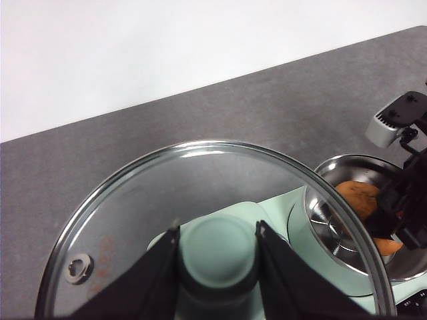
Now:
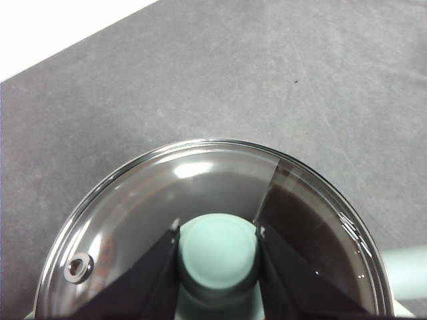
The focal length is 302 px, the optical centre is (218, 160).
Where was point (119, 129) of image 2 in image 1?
[285, 131]
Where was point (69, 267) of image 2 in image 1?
moved
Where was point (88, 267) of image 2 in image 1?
moved
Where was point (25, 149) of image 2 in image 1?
[230, 127]
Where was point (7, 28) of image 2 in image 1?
[237, 54]
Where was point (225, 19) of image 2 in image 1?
[366, 78]
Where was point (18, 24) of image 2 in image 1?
[243, 53]
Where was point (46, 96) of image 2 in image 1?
[244, 99]
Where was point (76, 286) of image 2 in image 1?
moved
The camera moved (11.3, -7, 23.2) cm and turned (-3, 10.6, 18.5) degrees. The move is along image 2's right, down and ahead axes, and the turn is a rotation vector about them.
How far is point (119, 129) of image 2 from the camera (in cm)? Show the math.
In image 1: (285, 131)
Lens distortion: small
With the camera's turn undone = (285, 131) rotated by (3, -10.6, -18.5) degrees = (214, 105)
Disparity in x = 214 - 119 = 95 px
Pixels from centre = 214 - 218 = -4 px
Depth = (focal length * move right - pixels from centre * move ahead) / disparity = (302 * 11.3 - (-4) * 23.2) / 95 = (3412.6 - (-92.8)) / 95 = 3505.4 / 95 = 36.9 cm
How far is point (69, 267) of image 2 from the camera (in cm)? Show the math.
In image 1: it moved, so can't triangulate
Depth by eye: about 14.2 cm
